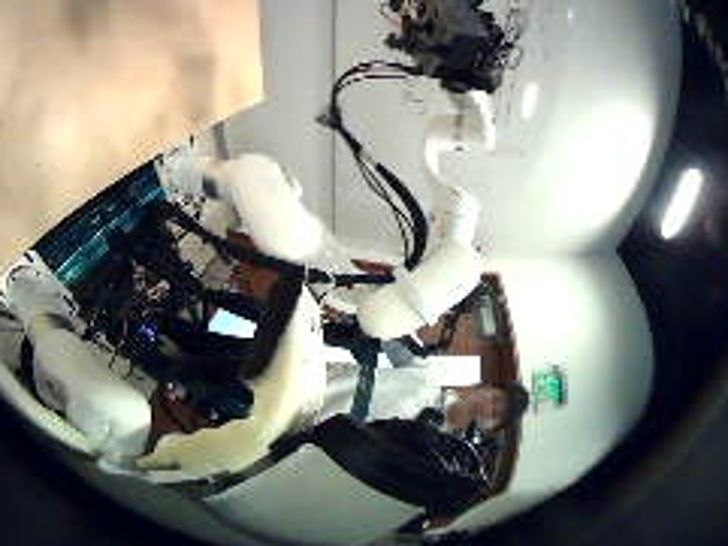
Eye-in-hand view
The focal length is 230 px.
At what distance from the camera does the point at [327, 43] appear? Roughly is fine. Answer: 67 centimeters
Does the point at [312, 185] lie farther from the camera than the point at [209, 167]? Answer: yes
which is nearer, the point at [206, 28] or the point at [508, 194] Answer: the point at [206, 28]
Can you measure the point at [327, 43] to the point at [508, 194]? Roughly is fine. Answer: 142 centimeters
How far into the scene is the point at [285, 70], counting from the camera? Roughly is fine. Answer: 78 centimeters
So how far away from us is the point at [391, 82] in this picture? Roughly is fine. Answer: 83 centimeters
